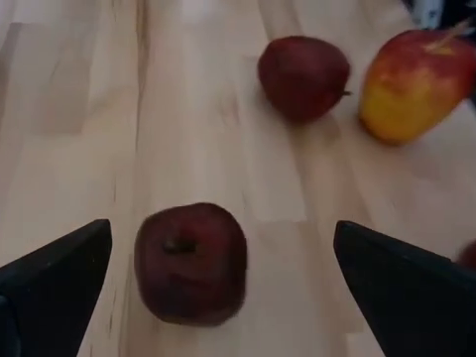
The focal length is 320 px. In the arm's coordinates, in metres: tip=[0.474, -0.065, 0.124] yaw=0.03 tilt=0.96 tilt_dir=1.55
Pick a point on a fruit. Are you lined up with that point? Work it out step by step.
Fruit: at (189, 257)
Where the gripper would land if lowered straight down: (216, 281)
Gap right in the image ≈ -0.013 m
Gap up in the image ≈ 0.011 m
Image right, in the arm's axes = (cos(yaw), sin(yaw)) = (cos(0.03), sin(0.03)) = (1.000, 0.030)
Image up, in the arm's axes = (-sin(yaw), cos(yaw)) = (-0.030, 1.000)
Move = gap right · image right + gap up · image up = -0.013 · (1.000, 0.030) + 0.011 · (-0.030, 1.000) = (-0.013, 0.011) m
Target = tip + move = (0.474, -0.065) + (-0.013, 0.011) = (0.461, -0.054) m
Distance to move = √((-0.013)² + 0.011²) = 0.017 m
Lined up (within 0.02 m)? 0.017 < 0.02, so yes
